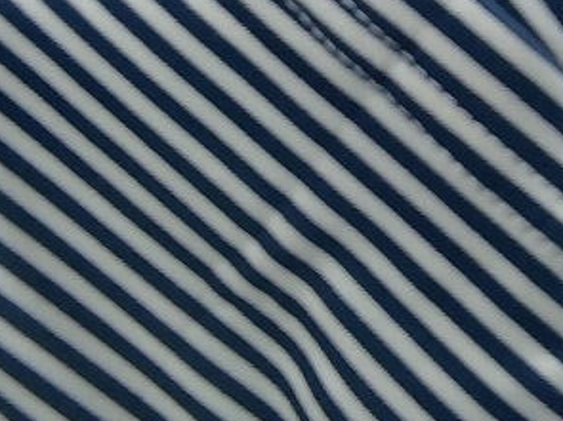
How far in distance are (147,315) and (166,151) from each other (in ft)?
0.09

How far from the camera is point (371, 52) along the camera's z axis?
0.432 feet

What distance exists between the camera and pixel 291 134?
0.14 metres

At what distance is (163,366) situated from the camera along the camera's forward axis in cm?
14.1

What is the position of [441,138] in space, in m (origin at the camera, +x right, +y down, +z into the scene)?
(0.024, -0.011, 0.132)

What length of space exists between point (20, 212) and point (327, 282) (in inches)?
1.92

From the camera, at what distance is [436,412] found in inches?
5.16

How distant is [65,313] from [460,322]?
0.198 feet

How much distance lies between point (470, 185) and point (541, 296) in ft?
0.07

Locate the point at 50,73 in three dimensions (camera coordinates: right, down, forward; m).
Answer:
(-0.035, -0.021, 0.140)

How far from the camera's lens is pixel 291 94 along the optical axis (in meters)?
0.14

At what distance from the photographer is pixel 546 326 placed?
0.13 m

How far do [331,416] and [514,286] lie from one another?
0.112ft

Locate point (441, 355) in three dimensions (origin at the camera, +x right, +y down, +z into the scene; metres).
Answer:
(0.024, 0.022, 0.131)

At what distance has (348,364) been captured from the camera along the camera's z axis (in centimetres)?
13.5

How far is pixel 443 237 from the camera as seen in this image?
0.433 feet

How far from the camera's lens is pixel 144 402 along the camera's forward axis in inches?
5.56
